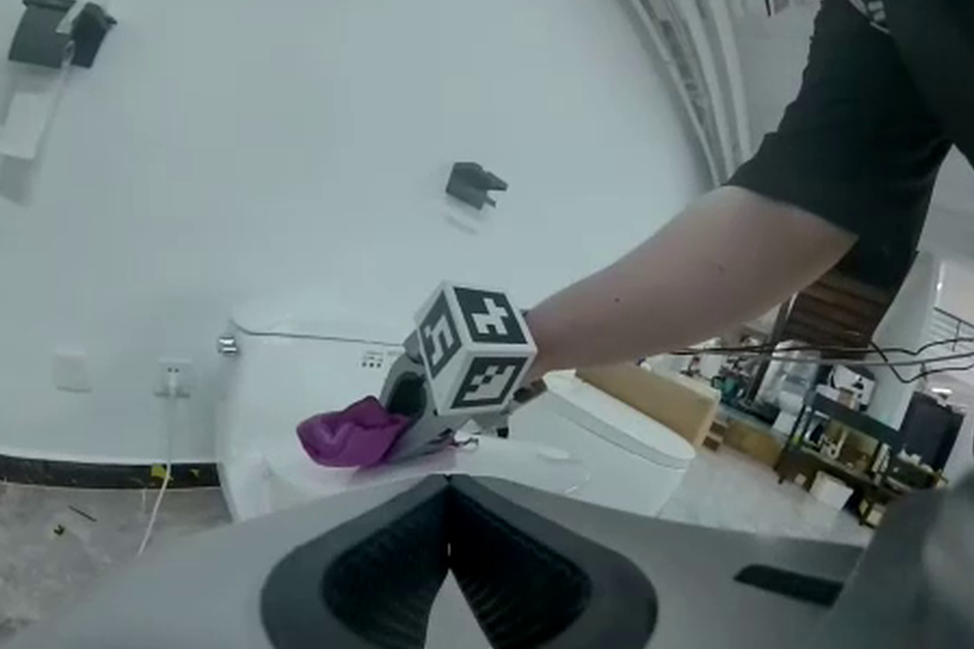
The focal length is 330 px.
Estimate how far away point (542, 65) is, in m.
1.054
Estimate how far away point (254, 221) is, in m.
0.691
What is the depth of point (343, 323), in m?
0.610
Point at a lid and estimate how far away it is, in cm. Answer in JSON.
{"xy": [581, 403], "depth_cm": 110.7}
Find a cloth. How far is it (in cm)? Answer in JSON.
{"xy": [353, 438], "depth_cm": 28.8}
